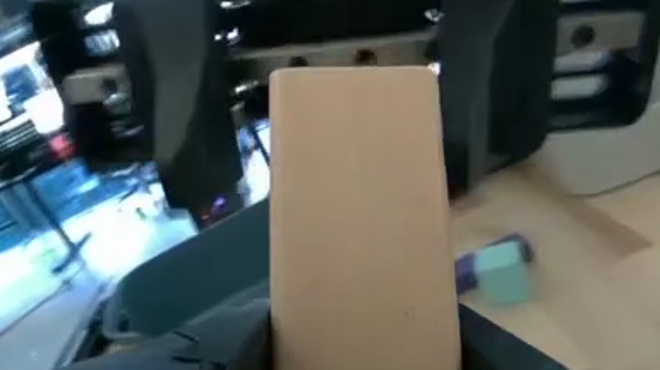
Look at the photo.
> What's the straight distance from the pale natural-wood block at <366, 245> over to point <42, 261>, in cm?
470.2
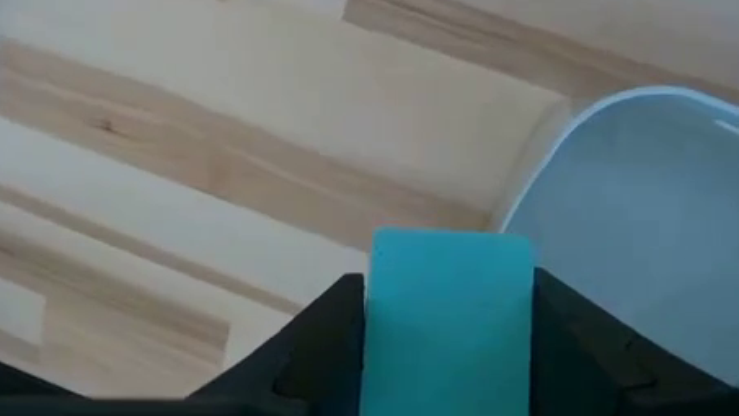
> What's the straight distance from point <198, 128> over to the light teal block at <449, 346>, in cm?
17.8
